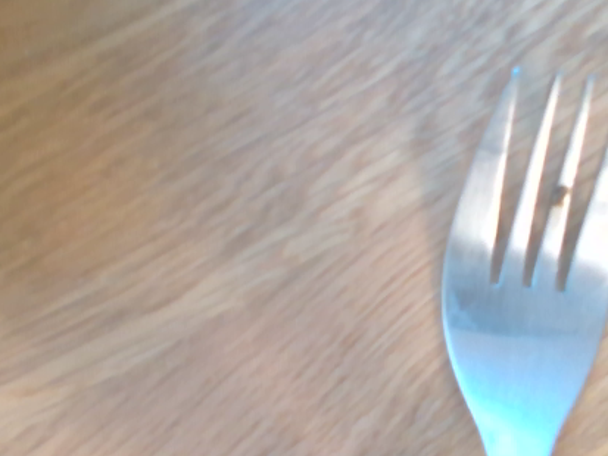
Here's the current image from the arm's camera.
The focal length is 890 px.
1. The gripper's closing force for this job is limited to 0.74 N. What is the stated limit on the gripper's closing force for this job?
The closing force is limited to 0.74 N.
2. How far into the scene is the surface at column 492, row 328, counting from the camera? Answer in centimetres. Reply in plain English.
Somewhere near 15.8 cm.
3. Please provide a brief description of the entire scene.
A silver fork lies on a brown wood-grain surface at the right side of the view, with its tines pointing upward and its right edge and handle cut off by the frame. A small dark spot is visible on one of the tines. The rest of the surface is empty, and the image is somewhat blurry.
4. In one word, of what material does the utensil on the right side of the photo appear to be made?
Metal
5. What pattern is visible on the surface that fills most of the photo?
Streaky, diagonal wood grain
